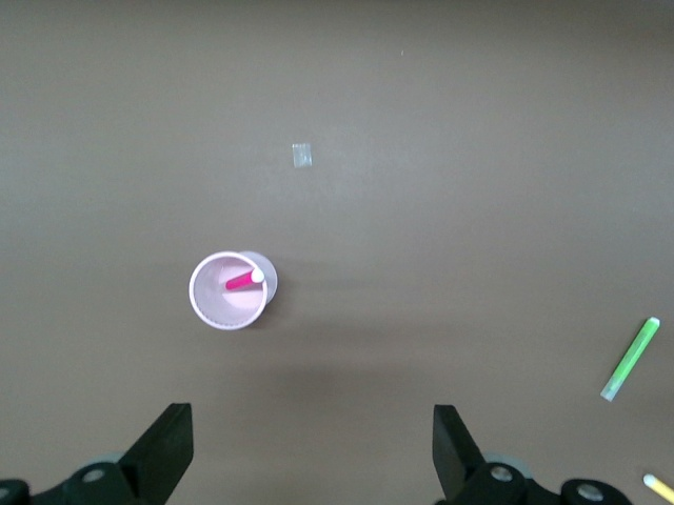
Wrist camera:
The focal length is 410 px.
[INFO] fingers to the pink marker at (256,276) forward along the approach axis: 12 inches
[INFO] the pink marker at (256,276) left or right of hand: left
[INFO] Aim at the pink marker at (256,276) image vertical direction: up
